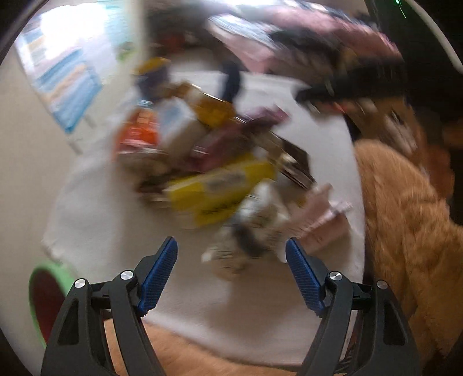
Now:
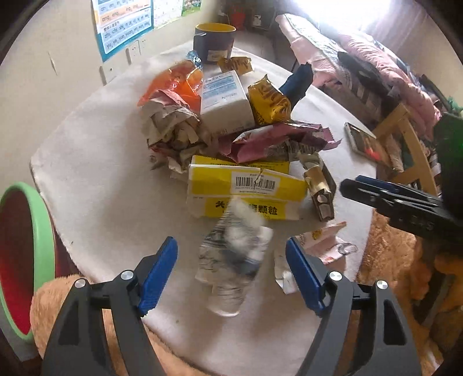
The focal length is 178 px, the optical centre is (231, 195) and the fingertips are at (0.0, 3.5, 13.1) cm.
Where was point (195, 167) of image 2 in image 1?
[172, 190]
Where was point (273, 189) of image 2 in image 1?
[243, 181]
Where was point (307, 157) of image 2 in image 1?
[265, 140]
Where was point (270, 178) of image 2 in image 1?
[236, 172]
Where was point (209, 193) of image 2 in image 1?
[190, 206]
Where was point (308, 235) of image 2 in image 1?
[293, 205]
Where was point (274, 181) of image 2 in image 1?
[241, 173]
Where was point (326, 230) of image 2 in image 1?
[311, 197]
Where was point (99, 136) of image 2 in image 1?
[92, 198]
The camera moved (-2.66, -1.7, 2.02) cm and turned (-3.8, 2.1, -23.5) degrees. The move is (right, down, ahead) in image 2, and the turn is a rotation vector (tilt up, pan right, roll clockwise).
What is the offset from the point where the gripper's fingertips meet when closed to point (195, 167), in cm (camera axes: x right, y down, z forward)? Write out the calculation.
In image 1: (172, 190)
Lens distortion: too large to triangulate
Depth by eye ≈ 14.7 cm
Right of the camera = (x - centre x) × depth / focal length = (195 - 231) × 14.7 / 178 = -3.0 cm
Down from the camera = (y - centre y) × depth / focal length = (167 - 195) × 14.7 / 178 = -2.3 cm
Offset = (right, down, depth) - fingertips = (-3.0, -2.3, 14.7) - (0.0, 3.5, 13.1) = (-3.0, -5.8, 1.6) cm
Would the fingertips close on that exact spot? no
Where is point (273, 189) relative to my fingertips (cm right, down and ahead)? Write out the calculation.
In image 1: (243, 181)
Lens distortion: small
Without the rotation = (243, 181) rotated by (3.8, -2.1, 23.5) degrees = (244, 174)
Disparity in x = 244 - 273 = -29 px
Pixels from centre = 244 - 231 = 13 px
Depth = (focal length × move right - pixels from centre × move ahead) / disparity = (178 × (-2.66) - 13 × 2.02) / (-29) = (-473.48 - 26.26) / (-29) = -499.74 / (-29) = 17.2 cm
Right of the camera = (x - centre x) × depth / focal length = (273 - 231) × 17.2 / 178 = 4.1 cm
Down from the camera = (y - centre y) × depth / focal length = (189 - 195) × 17.2 / 178 = -0.6 cm
Offset = (right, down, depth) - fingertips = (4.1, -0.6, 17.2) - (0.0, 3.5, 13.1) = (4.1, -4.1, 4.1) cm
Would the fingertips close on that exact spot? no
